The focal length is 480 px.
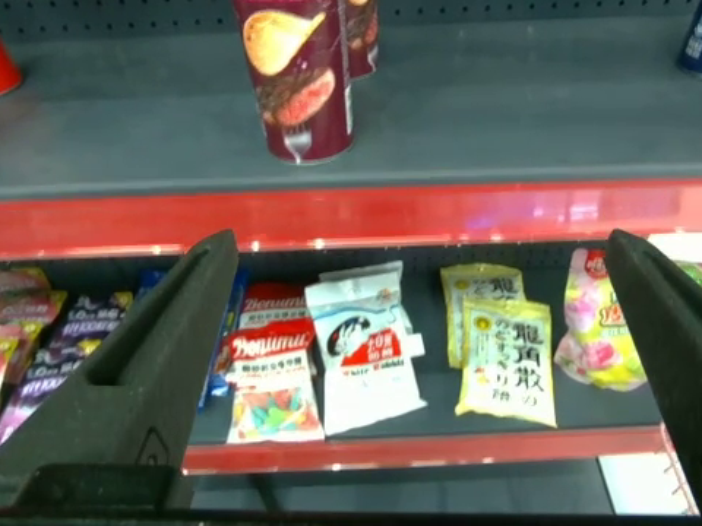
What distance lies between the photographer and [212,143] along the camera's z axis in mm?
378

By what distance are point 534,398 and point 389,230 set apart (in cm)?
42.8

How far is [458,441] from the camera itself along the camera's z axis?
2.072ft

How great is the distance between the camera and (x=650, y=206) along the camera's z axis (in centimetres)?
32.8

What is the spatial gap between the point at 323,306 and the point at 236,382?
0.163 metres

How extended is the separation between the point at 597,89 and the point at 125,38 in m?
0.504

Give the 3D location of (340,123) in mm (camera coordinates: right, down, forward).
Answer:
(-7, -97, 334)

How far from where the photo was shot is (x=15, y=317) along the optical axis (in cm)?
79.9

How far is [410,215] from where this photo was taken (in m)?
0.329

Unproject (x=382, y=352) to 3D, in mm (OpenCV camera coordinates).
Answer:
(45, 128, 679)

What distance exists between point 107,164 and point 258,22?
16.5cm

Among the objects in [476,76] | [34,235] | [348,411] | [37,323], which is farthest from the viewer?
[37,323]

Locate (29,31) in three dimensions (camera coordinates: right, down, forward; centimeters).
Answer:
(-35.6, -25.8, 55.6)

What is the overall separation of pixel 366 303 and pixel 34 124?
1.490 feet

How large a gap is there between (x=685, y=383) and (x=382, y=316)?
2.030 ft

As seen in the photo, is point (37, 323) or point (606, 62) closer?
point (606, 62)

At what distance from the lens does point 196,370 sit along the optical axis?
103 mm

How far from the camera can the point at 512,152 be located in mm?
344

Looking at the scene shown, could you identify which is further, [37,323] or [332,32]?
[37,323]

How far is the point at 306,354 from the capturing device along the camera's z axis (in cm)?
68.2

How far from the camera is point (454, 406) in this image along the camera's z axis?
653 millimetres

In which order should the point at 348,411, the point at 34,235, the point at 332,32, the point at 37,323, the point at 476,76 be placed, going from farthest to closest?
the point at 37,323 → the point at 348,411 → the point at 476,76 → the point at 34,235 → the point at 332,32

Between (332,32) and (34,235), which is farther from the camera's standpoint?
(34,235)
